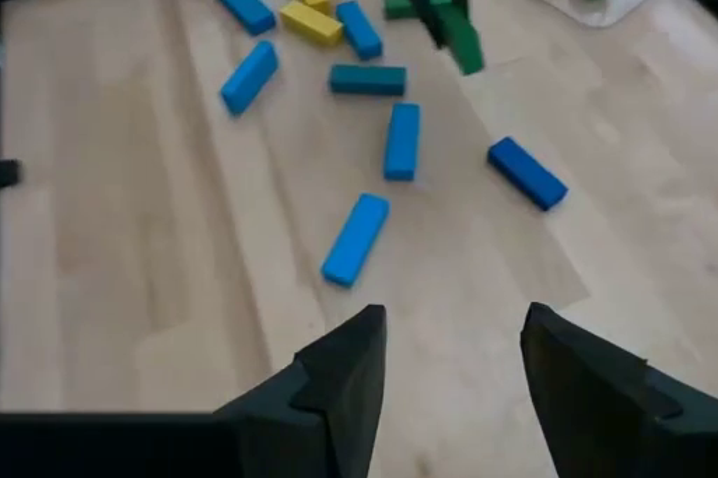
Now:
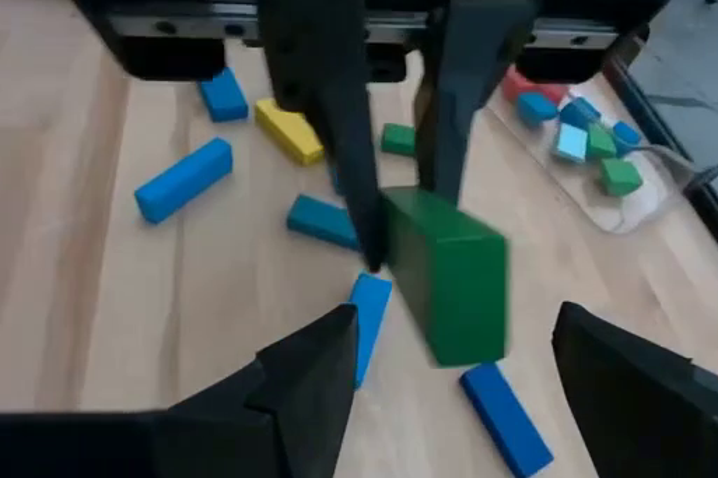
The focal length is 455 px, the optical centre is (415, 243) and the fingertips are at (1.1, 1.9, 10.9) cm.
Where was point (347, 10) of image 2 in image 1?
out of view
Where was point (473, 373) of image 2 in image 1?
[496, 150]
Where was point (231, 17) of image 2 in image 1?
out of view
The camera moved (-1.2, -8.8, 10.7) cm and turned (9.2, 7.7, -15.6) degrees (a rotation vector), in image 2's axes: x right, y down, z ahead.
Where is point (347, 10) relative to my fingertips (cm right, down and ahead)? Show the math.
In image 1: out of view, so can't triangulate
Estimated depth ~ 12.3 cm
Right of the camera = (x - centre x) * depth / focal length = (347 - 415) * 12.3 / 455 = -1.8 cm
Down from the camera = (y - centre y) * depth / focal length = (10 - 243) * 12.3 / 455 = -6.3 cm
From the fingertips = (right, down, depth) - fingertips = (-1.8, -6.3, 12.3) - (1.1, 1.9, 10.9) = (-2.9, -8.2, 1.4) cm
Between the fingers? no
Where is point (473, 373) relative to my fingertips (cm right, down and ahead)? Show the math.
In image 1: (496, 150)
Lens distortion: small
Without the rotation = (496, 150) rotated by (-9.2, -7.7, 15.6) degrees = (445, 241)
Disparity in y = 241 - 373 = -132 px
Pixels from centre = 241 - 243 = -2 px
Depth = (focal length * move down - pixels from centre * move ahead) / disparity = (455 * (-8.8) - (-2) * 10.7) / (-132) = (-4004 - (-21.4)) / (-132) = -3982.6 / (-132) = 30.2 cm
Right of the camera = (x - centre x) * depth / focal length = (473 - 415) * 30.2 / 455 = 3.8 cm
Down from the camera = (y - centre y) * depth / focal length = (373 - 243) * 30.2 / 455 = 8.6 cm
From the fingertips = (right, down, depth) - fingertips = (3.8, 8.6, 30.2) - (1.1, 1.9, 10.9) = (2.7, 6.7, 19.3) cm
Between the fingers? no
